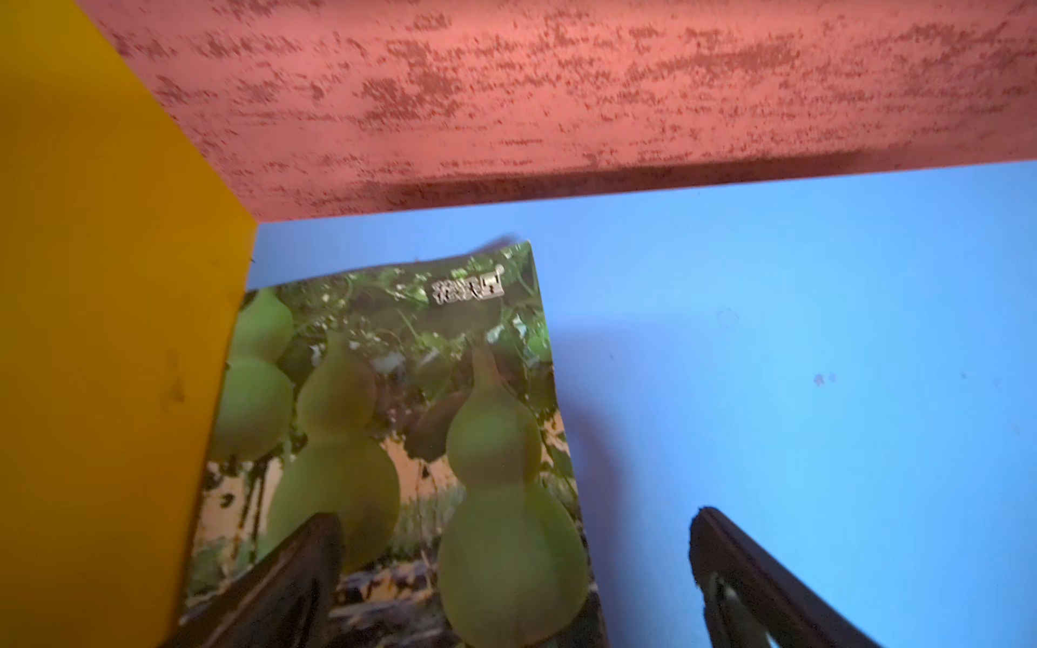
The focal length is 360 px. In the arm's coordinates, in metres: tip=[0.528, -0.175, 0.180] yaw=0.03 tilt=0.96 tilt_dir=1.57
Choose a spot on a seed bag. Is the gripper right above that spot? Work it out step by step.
Seed bag: at (392, 449)
Going straight down, the gripper lands at: (513, 527)
Error right in the image ≈ -0.038 m
Error up in the image ≈ 0.020 m
Image right, in the arm's axes = (cos(yaw), sin(yaw)) = (cos(0.03), sin(0.03)) = (1.000, 0.030)
Image up, in the arm's axes = (-sin(yaw), cos(yaw)) = (-0.030, 1.000)
Move = error right * image right + error up * image up = -0.038 * (1.000, 0.030) + 0.020 * (-0.030, 1.000) = (-0.039, 0.019) m
Target = tip + move = (0.528, -0.175) + (-0.039, 0.019) = (0.489, -0.156) m
Distance to move = sqrt((-0.039)^2 + 0.019^2) = 0.043 m
Lined up (within 0.02 m)? 0.043 >= 0.02, so no
